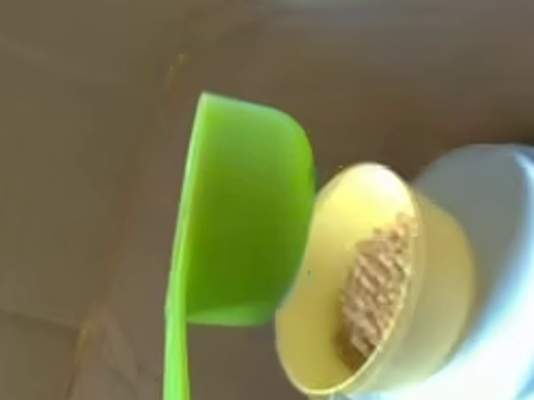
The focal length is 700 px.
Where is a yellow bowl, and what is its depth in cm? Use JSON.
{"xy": [369, 194], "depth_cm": 37.1}
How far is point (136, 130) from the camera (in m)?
1.10
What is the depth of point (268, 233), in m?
0.12
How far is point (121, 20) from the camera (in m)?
1.05
